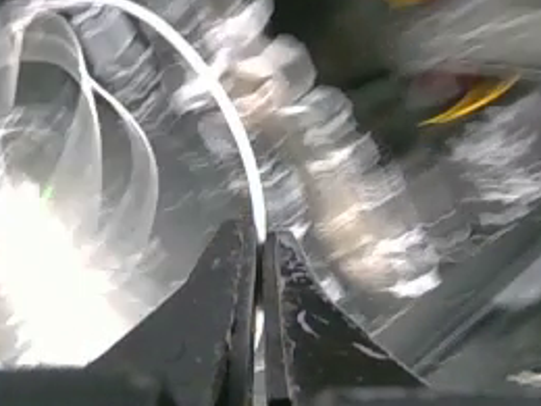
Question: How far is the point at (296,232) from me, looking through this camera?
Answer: 465 mm.

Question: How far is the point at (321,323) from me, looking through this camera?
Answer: 97 mm.

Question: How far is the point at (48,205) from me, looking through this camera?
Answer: 410 mm.

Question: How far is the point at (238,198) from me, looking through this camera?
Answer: 451 mm.

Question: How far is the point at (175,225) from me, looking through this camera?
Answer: 436 mm.

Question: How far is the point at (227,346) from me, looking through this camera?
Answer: 89 mm.

